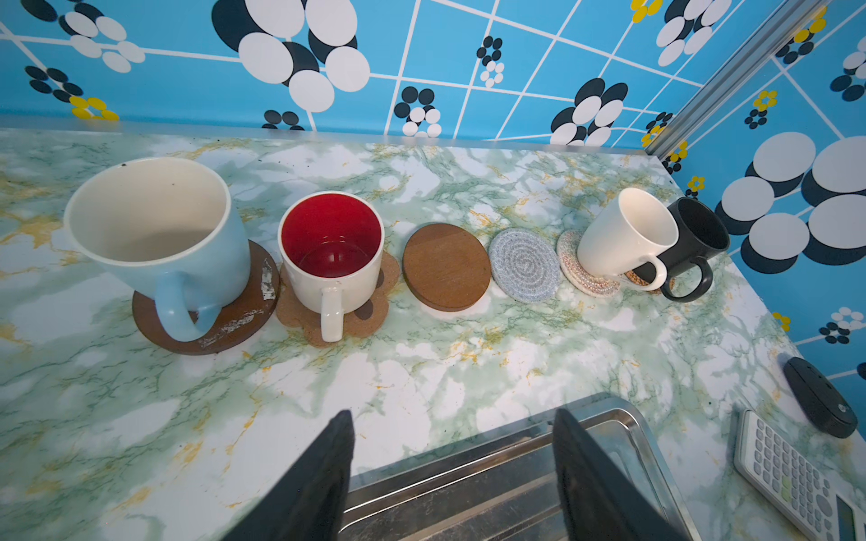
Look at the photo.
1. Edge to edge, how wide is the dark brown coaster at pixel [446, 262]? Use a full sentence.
A gripper closing on the dark brown coaster at pixel [446, 262] needs an opening of about 10.9cm.
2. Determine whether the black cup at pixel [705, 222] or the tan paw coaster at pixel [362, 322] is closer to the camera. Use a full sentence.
Out of the black cup at pixel [705, 222] and the tan paw coaster at pixel [362, 322], closest to the camera is the tan paw coaster.
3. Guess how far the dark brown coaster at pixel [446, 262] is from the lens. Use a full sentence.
From where the picture was taken, the dark brown coaster at pixel [446, 262] is about 37.3cm away.
